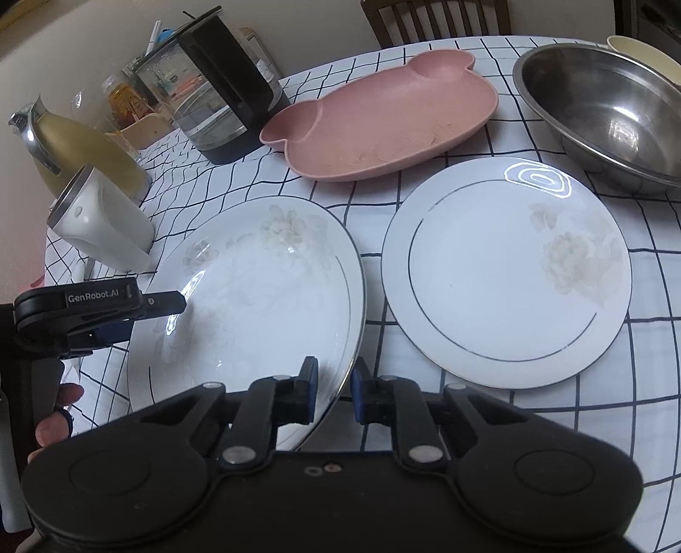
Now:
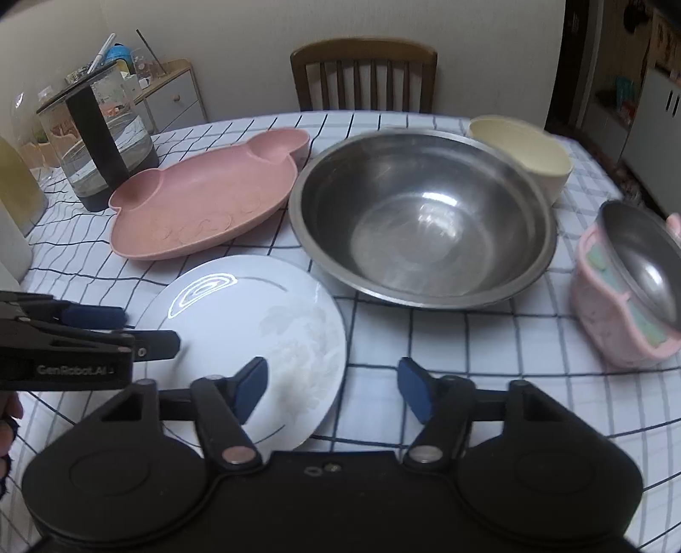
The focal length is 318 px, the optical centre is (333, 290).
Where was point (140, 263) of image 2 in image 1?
[340, 187]
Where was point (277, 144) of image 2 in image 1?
[439, 65]
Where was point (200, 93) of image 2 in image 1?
[271, 55]
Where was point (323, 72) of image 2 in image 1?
[396, 14]
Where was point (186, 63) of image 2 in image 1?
[249, 30]
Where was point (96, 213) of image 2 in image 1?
[234, 162]
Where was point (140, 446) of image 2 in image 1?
on the gripper
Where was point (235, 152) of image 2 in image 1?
[397, 74]
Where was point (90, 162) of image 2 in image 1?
[218, 106]
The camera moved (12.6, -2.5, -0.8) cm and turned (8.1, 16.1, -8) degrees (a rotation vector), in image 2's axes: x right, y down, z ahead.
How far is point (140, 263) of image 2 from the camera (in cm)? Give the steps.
In image 1: (340, 187)
Lens distortion: too large to triangulate
Depth by eye ≈ 26.4 cm
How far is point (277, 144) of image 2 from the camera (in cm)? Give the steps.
In image 1: (439, 65)
Lens distortion: too large to triangulate
Depth by eye ≈ 32.7 cm
